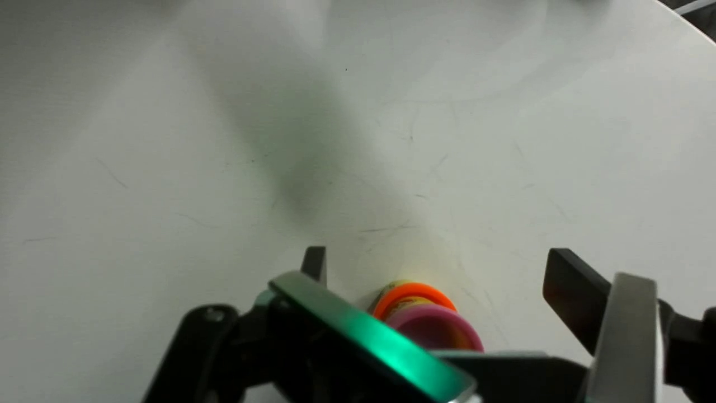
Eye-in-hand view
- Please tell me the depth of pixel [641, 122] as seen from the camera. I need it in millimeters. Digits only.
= 287
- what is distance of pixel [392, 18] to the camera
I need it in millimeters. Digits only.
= 286
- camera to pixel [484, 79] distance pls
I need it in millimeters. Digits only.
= 286
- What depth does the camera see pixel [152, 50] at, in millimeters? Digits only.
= 285
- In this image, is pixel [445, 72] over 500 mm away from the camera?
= no
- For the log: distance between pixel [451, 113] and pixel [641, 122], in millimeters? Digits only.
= 133
